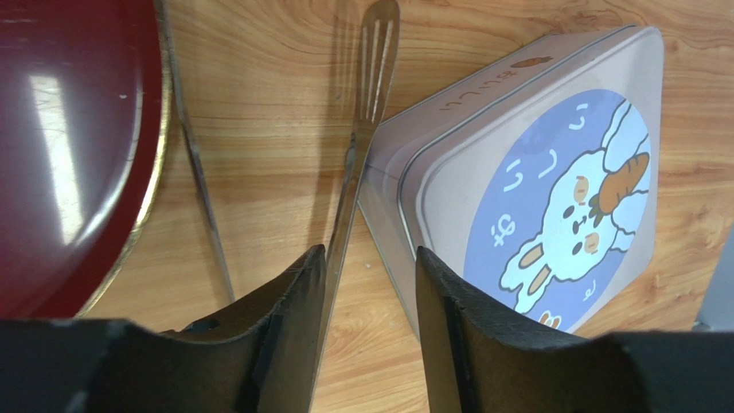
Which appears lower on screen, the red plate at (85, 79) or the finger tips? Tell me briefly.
In the frame, the finger tips appear lower than the red plate at (85, 79).
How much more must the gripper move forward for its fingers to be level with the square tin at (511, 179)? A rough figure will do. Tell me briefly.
5 centimetres more.
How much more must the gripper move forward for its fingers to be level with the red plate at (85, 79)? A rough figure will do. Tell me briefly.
5 centimetres more.
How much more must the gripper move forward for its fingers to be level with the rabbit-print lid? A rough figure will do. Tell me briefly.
6 centimetres more.
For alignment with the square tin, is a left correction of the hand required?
no
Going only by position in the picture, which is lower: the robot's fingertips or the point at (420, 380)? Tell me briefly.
In the picture, the point at (420, 380) appears lower than the robot's fingertips.
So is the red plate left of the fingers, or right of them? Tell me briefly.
Left, I think.
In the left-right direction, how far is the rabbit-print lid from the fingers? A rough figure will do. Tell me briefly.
Roughly 11 centimetres to the right.
